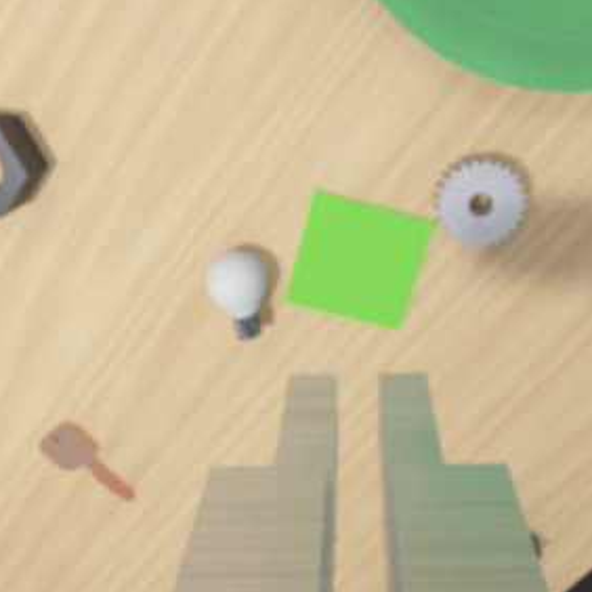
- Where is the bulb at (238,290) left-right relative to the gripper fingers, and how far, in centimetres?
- Left by 5.0cm.
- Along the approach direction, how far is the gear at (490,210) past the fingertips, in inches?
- 4.9in.
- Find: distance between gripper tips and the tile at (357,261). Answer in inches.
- 5.3in.
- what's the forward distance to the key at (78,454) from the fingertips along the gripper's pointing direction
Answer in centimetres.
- 13.0cm.
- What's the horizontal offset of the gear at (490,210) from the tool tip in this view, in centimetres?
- Right by 5.6cm.
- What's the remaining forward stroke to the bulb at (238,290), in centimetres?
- 11.1cm.
